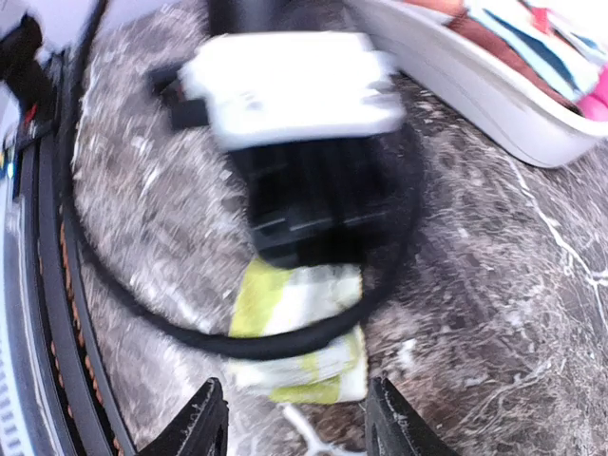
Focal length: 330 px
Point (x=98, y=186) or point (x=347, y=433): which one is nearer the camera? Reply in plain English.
Point (x=347, y=433) is nearer the lens.
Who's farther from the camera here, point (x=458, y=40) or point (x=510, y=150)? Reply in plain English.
It would be point (x=510, y=150).
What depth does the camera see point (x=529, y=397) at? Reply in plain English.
14.7 cm.
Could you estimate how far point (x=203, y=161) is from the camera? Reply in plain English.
25.6 cm, roughly.
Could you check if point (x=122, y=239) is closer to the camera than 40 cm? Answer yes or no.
yes
